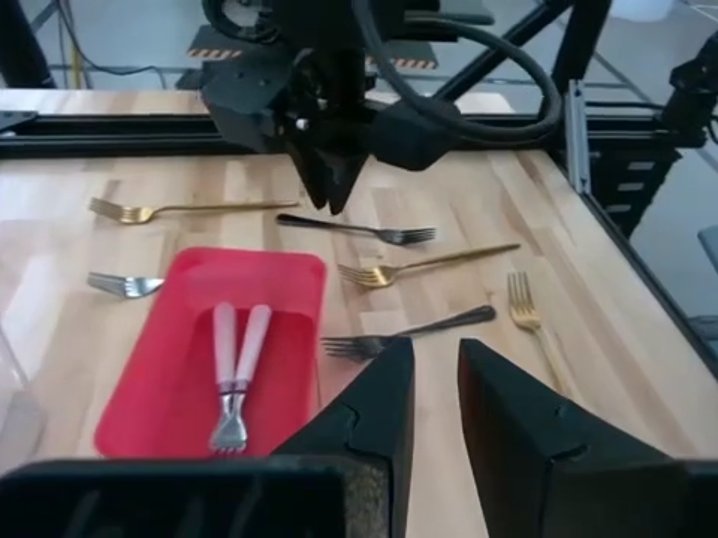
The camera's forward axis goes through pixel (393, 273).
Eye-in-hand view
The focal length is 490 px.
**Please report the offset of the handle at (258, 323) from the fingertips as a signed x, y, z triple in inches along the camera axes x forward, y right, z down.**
12.5, -5.1, 1.0

